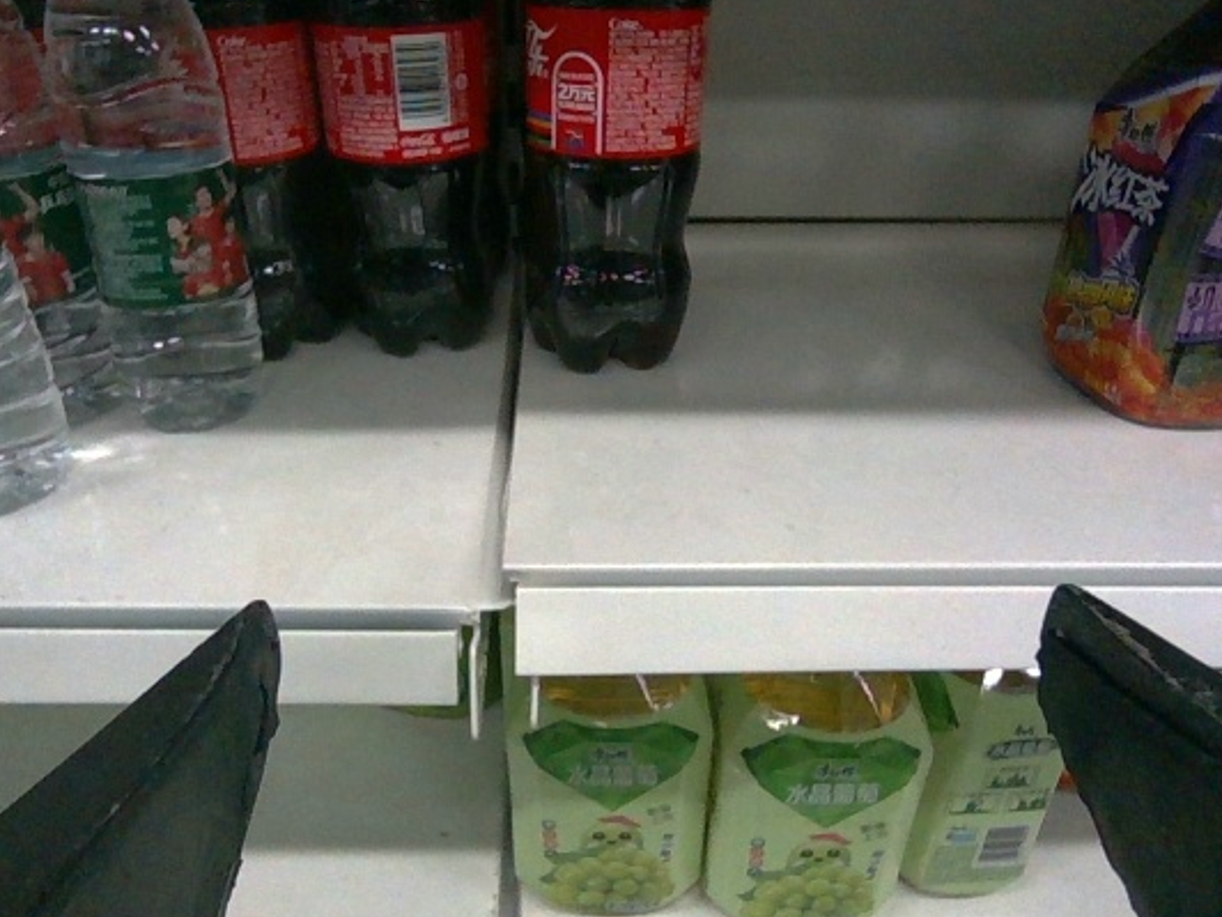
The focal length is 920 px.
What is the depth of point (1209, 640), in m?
0.326
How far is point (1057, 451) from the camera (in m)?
0.376
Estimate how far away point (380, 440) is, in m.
0.398
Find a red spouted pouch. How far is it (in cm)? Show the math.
Pixel: (1165, 295)
Opposite edges: (1164, 72), (1164, 426)
Span in the image = 426 − 72 = 354 px
Actual span ≈ 14.7 cm
Depth = focal length × actual span / span in the image = 920 × 14.7 / 354 = 38.2 cm
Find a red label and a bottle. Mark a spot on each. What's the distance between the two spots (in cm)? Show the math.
Red label: at (614, 76), depth ≈ 37.5 cm
Bottle: at (129, 65), depth ≈ 33.9 cm
Offset across the image ≈ 18.3 cm
Depth offset = 37.5 − 33.9 = 3.6 cm
Total distance = √(offset across the image² + depth offset²) = √(18.3² + 3.6²) = 18.7 cm
